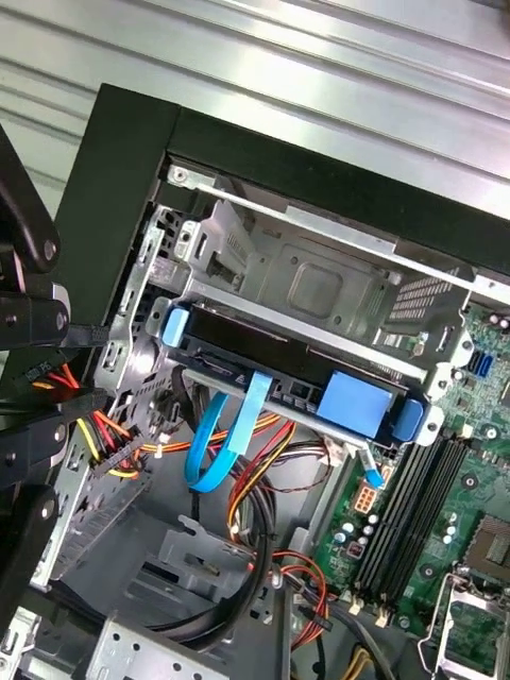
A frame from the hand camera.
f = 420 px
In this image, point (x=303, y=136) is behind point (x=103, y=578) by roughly 7.6 cm.
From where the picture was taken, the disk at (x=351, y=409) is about 17.5 cm away.
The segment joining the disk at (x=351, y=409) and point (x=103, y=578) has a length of 19.2 cm.
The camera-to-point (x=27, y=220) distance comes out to 9.1 cm.
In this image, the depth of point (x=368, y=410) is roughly 17.4 cm.
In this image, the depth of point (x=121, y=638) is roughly 18.6 cm.
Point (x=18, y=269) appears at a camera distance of 9.8 cm.
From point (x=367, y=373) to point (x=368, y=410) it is 1.6 cm.
